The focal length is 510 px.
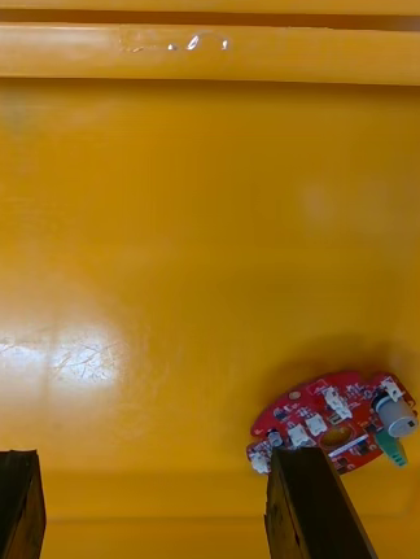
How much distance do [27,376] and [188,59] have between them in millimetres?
192

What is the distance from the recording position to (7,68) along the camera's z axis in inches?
5.33

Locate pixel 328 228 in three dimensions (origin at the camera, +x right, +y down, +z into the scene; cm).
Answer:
(5.5, -2.4, 24.5)

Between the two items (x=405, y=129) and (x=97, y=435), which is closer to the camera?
(x=405, y=129)

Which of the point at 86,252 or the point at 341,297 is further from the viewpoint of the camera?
the point at 341,297

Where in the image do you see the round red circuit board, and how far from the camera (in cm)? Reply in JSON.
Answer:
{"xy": [333, 422], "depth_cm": 28.8}

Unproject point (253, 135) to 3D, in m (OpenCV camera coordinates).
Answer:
(0.019, -0.062, 0.218)

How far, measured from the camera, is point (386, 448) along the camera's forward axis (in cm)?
29.6

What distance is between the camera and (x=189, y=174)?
0.22 meters

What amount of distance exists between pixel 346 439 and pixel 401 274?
0.10m

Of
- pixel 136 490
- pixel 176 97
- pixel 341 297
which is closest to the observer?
pixel 176 97

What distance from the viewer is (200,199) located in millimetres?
229

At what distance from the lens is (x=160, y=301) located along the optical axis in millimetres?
253

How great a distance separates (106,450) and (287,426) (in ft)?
0.33

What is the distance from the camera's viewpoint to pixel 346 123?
22.1 centimetres

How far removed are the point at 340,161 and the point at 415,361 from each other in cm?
12.5

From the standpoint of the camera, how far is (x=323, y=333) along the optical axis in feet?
0.90

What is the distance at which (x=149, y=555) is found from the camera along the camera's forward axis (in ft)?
1.03
